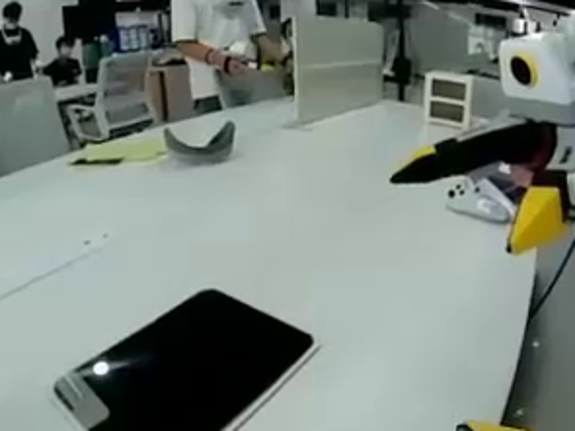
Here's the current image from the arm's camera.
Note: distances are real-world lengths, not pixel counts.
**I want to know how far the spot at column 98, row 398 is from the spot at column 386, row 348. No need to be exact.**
My estimate is 29cm.

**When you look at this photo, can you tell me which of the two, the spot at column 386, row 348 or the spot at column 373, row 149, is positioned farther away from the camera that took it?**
The spot at column 373, row 149.

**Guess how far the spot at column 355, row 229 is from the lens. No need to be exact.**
The depth is 66cm.

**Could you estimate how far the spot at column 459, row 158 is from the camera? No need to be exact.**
I'd estimate 30cm.

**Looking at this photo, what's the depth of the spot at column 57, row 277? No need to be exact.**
The camera is 50cm from the spot at column 57, row 277.

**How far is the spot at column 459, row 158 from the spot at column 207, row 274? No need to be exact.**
approx 35cm

